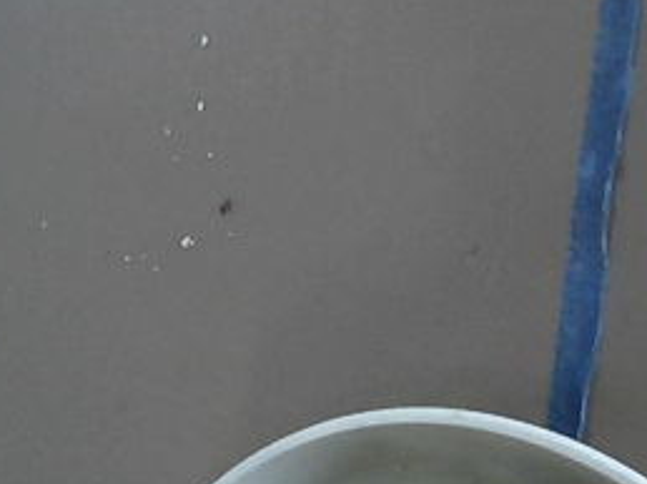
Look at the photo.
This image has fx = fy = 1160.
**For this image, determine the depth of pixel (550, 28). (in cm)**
25.3cm

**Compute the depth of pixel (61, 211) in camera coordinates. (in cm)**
36.2cm

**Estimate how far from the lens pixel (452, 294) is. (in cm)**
25.6cm

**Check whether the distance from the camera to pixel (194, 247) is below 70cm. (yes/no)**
yes

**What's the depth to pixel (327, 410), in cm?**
27.5cm

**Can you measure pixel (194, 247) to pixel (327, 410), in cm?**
6.8cm

